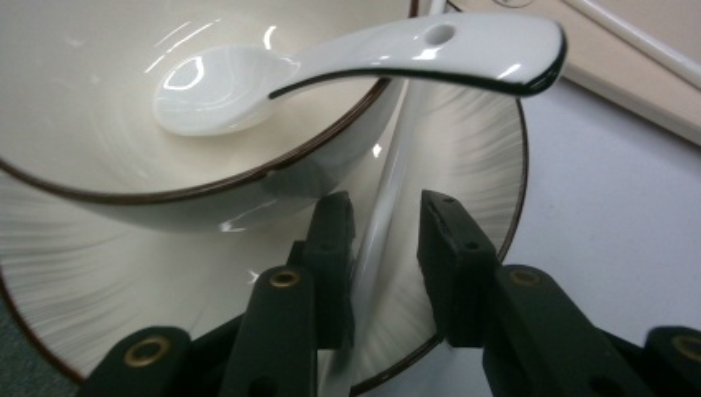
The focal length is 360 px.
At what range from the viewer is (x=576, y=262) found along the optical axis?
0.436 feet

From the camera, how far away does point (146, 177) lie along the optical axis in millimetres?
122

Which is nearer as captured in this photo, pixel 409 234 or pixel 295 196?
pixel 295 196

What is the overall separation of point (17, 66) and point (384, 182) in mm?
110

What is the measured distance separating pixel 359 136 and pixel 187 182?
7.8 centimetres

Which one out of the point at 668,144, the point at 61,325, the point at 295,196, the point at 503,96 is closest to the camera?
the point at 295,196

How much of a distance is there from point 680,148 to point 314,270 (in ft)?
0.560

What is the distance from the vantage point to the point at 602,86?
155 mm

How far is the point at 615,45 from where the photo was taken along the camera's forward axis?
17.2cm

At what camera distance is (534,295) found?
0.211 feet

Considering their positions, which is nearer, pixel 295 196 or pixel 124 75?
pixel 295 196

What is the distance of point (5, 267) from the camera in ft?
0.356

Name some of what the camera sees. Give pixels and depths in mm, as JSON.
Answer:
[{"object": "white bowl", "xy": [81, 91], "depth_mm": 111}, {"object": "white ceramic spoon", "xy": [364, 57], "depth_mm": 75}, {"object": "ribbed white plate", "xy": [462, 124], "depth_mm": 139}]

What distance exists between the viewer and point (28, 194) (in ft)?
0.400

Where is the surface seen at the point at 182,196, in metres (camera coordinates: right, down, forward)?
(-0.032, -0.001, 0.067)

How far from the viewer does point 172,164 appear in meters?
0.129

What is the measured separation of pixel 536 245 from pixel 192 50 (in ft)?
0.488

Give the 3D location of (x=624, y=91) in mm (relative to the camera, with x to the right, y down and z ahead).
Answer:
(115, -45, 150)
